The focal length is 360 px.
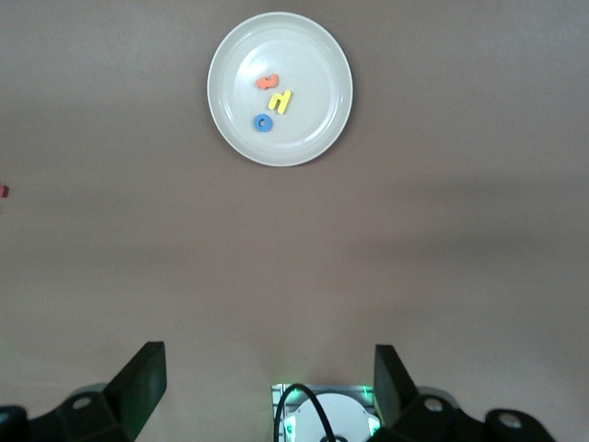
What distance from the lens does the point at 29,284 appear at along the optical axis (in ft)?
2.091

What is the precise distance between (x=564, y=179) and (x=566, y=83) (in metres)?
0.135

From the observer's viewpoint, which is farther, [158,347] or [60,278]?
[60,278]

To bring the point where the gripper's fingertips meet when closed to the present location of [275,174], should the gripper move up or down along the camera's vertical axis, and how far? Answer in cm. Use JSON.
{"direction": "up", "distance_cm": 13.3}

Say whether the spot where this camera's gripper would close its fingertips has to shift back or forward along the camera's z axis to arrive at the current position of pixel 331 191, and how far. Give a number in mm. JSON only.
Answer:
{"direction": "forward", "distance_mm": 386}

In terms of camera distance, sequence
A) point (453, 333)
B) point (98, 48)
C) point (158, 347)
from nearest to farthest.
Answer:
1. point (158, 347)
2. point (98, 48)
3. point (453, 333)

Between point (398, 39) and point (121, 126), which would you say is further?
point (121, 126)

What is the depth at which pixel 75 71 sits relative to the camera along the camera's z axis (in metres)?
0.511

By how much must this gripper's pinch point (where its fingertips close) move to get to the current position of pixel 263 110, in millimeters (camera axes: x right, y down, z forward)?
(-37, -221, 345)

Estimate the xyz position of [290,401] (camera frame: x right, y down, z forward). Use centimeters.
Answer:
(-1.2, 31.6, 62.7)

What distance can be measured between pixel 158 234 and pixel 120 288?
136mm

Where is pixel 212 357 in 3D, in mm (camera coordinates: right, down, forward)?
(-159, 254, 666)

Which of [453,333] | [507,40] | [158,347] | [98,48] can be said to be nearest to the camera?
[158,347]

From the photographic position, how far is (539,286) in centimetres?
58.0

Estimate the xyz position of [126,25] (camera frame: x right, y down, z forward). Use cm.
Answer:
(-23.5, -27.2, 48.7)

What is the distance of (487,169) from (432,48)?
192mm

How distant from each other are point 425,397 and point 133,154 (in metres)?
0.550

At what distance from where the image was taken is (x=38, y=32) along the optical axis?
0.497 meters

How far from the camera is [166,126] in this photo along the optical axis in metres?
0.530

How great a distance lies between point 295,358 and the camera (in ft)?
2.156

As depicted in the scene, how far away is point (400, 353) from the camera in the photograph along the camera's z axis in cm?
63.9

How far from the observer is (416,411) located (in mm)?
103

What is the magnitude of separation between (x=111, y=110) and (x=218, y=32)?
0.648 ft

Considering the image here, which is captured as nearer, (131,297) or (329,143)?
(329,143)

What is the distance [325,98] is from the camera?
1.635ft

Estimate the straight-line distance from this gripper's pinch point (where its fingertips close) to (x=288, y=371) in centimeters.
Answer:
54.9

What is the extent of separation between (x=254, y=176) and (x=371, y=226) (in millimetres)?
200
